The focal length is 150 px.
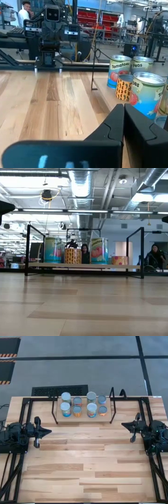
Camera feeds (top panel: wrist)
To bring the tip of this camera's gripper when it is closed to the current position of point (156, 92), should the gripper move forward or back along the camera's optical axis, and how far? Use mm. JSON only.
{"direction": "forward", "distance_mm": 177}

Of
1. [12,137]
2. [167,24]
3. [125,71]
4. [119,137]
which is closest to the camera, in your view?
[119,137]

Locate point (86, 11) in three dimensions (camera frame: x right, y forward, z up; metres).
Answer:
(0.086, 4.422, 2.087)

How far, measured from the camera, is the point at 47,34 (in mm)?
535

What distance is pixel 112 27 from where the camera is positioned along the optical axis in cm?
445.7

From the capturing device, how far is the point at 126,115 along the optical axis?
8.5cm

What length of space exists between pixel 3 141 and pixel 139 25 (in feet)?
15.560

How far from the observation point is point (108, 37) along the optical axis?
4.601 m

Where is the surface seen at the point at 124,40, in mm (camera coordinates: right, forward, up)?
(1240, 4517, 1327)

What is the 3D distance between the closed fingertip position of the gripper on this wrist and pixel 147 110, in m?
0.222

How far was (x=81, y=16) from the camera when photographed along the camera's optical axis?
4455 mm

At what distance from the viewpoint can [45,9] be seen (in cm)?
53.0

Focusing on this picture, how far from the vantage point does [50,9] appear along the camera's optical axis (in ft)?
1.746

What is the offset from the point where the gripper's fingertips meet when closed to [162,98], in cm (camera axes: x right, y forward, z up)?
(16.7, 24.5, -1.8)

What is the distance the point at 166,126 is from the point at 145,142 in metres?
0.136

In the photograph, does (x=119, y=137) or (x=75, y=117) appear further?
(x=75, y=117)

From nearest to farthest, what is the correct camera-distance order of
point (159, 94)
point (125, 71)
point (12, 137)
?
1. point (159, 94)
2. point (12, 137)
3. point (125, 71)

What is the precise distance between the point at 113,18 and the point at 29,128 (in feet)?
15.307

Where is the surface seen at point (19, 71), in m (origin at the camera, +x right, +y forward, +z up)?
(-0.274, 0.711, 0.054)

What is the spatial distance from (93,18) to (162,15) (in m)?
1.982

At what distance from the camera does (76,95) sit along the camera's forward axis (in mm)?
533

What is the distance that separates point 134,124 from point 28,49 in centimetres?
117.1

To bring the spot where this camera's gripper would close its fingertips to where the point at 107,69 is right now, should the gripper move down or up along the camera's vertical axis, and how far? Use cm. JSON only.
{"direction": "up", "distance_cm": 9.8}

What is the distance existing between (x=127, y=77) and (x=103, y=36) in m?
4.390

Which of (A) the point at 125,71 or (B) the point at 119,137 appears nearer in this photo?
(B) the point at 119,137

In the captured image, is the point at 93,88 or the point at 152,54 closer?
the point at 93,88

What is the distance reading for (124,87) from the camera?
1.330 ft
